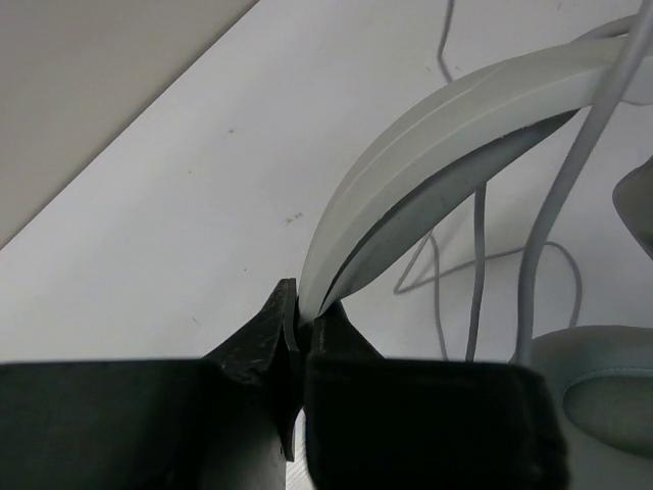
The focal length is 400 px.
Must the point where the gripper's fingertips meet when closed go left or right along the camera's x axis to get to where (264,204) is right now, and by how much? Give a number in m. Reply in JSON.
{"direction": "left", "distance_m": 0.073}

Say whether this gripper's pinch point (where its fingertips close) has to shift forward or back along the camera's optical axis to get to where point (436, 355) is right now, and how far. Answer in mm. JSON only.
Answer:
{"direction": "forward", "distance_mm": 271}

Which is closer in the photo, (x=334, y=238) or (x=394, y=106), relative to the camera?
(x=334, y=238)

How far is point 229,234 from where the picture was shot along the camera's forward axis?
515mm

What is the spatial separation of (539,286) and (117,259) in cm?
52.2

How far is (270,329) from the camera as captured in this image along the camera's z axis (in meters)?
0.098

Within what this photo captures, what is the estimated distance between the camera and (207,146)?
56.1 centimetres

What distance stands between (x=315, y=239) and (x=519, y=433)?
85mm

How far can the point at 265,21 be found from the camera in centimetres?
60.2

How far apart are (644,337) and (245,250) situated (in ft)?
1.348

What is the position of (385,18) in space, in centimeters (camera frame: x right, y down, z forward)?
(8.2, -32.1, 55.5)

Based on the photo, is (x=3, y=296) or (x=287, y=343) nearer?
(x=287, y=343)

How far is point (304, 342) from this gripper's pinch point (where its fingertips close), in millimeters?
35

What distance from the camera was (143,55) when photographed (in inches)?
21.72

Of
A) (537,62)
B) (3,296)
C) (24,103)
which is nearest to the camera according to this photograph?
(537,62)

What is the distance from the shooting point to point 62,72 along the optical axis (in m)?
0.495

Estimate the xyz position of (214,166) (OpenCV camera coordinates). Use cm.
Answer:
(-15.3, -11.2, 54.9)

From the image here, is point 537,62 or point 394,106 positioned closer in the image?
point 537,62

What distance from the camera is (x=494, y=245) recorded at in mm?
438

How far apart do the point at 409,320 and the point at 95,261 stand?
16.88 inches

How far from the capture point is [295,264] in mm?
483

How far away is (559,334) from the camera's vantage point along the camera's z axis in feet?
0.614

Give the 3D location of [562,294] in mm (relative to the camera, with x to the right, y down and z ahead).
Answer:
(243, 47, 409)

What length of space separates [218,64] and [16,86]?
0.256 meters

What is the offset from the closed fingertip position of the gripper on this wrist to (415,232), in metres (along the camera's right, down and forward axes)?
(0.030, -0.021, -0.043)

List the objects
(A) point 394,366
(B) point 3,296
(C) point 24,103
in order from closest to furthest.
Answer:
1. (A) point 394,366
2. (C) point 24,103
3. (B) point 3,296
